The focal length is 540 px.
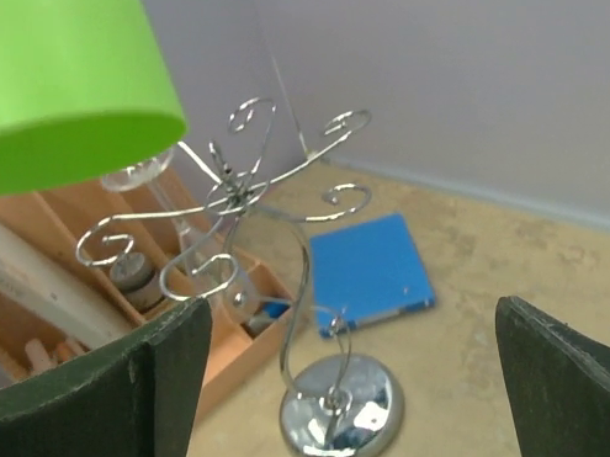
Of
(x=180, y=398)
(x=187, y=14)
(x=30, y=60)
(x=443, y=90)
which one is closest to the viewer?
(x=180, y=398)

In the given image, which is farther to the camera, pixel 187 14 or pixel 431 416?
pixel 187 14

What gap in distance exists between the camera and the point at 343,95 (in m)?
0.958

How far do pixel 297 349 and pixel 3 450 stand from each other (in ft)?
2.191

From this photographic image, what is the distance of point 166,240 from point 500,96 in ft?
1.873

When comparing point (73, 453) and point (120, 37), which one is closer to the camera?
point (73, 453)

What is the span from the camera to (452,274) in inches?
29.00

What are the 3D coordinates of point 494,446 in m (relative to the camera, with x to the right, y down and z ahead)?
(0.197, 0.226, 0.528)

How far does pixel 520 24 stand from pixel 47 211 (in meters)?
0.649

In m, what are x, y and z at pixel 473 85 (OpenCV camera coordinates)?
(0.243, -0.205, 0.755)

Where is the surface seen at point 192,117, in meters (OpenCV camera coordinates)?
(-0.189, -0.189, 0.949)

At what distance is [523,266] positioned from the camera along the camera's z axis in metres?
0.706

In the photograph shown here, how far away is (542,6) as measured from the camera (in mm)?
619

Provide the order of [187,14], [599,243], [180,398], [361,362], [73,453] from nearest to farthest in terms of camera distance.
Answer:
[73,453]
[180,398]
[361,362]
[599,243]
[187,14]

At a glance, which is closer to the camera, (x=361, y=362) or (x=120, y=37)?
(x=120, y=37)

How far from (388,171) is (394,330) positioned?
0.379 meters

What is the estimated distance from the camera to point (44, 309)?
1.961ft

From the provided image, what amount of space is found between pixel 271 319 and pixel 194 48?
480 millimetres

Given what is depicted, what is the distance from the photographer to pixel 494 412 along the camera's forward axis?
1.827ft

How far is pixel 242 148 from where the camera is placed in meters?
1.041

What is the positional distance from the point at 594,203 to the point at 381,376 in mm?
400

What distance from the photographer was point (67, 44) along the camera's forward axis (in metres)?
0.156

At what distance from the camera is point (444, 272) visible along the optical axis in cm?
74.4
